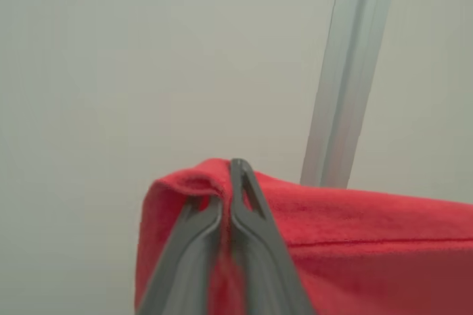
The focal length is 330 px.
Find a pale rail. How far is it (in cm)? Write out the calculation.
Pixel: (346, 54)
Endpoints: (325, 47), (377, 57)
Apparent span = √((377 - 325)² + (57 - 47)²) = 53 px
Physical span ≈ 6.0 cm
Distance from the camera = focal length · physical span / apparent span = 330 · 6.0 / 53 = 37.4 cm
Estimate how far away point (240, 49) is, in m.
0.332
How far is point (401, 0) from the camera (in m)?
0.349
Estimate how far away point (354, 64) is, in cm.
35.3
